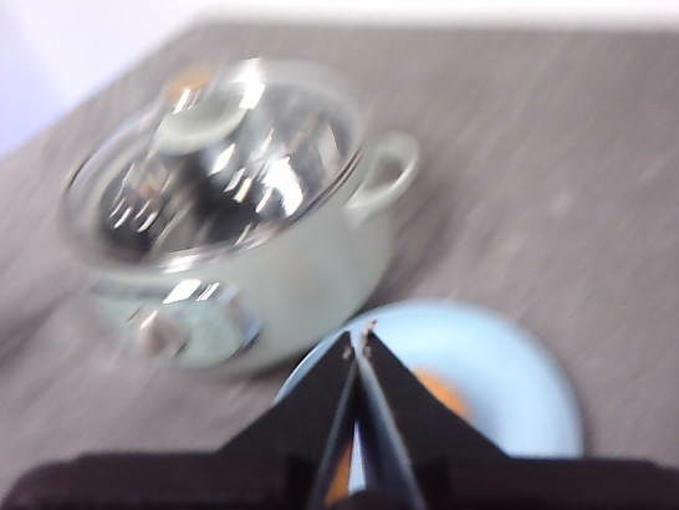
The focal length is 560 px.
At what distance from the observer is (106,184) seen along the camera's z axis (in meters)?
0.47

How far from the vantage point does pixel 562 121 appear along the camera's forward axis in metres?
0.58

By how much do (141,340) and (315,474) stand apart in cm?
34.1

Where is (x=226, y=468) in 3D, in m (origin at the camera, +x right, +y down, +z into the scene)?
(-0.011, 0.021, 0.057)

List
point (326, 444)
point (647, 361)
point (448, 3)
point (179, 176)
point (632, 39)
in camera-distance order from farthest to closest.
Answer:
1. point (448, 3)
2. point (632, 39)
3. point (179, 176)
4. point (647, 361)
5. point (326, 444)

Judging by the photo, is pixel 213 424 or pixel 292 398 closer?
pixel 292 398

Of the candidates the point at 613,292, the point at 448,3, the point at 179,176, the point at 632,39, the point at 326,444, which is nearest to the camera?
the point at 326,444

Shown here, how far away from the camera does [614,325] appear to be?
0.40 meters

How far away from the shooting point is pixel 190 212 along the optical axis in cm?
51.6

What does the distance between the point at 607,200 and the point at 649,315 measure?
127 millimetres

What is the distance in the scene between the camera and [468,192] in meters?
0.54

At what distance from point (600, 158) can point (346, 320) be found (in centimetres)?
29.8

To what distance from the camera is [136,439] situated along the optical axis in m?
0.43

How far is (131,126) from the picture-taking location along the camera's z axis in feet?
1.62

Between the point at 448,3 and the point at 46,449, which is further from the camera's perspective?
the point at 448,3

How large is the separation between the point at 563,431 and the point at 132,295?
0.940 feet

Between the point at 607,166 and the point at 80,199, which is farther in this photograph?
the point at 607,166

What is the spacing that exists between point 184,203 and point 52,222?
257mm

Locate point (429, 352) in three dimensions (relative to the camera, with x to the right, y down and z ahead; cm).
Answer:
(6.8, 7.3, 42.0)

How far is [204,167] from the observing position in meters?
0.52

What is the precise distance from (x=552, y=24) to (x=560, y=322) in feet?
1.58

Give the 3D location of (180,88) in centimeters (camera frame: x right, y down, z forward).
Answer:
(-11.2, -11.7, 39.7)

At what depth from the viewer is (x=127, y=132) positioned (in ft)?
1.61
